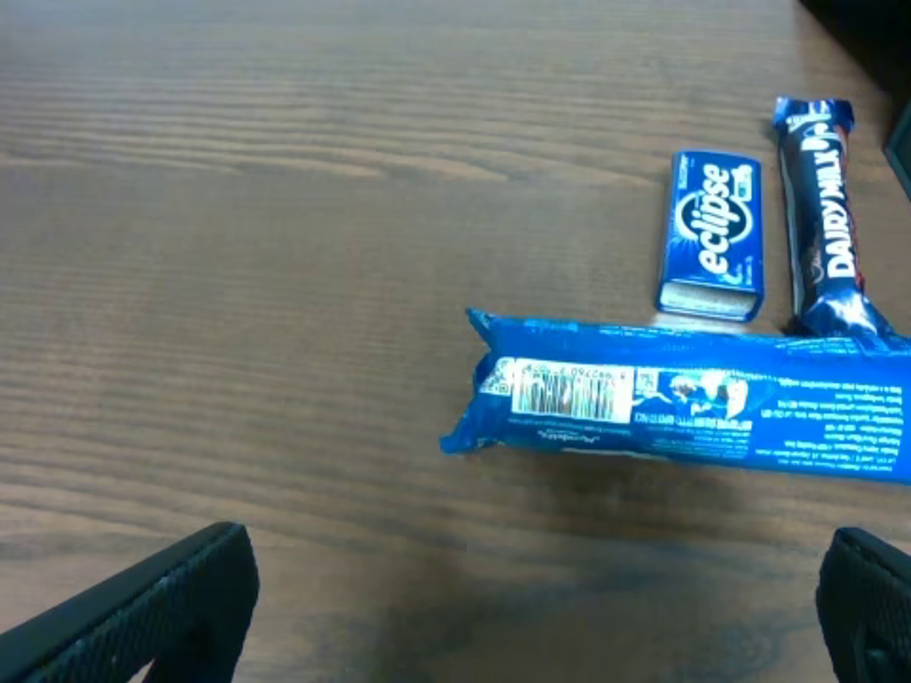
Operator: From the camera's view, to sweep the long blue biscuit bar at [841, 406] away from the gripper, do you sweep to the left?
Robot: no
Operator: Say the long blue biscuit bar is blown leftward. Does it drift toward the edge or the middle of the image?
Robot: the middle
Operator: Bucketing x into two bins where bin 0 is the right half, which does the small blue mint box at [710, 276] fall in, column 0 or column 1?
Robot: column 0
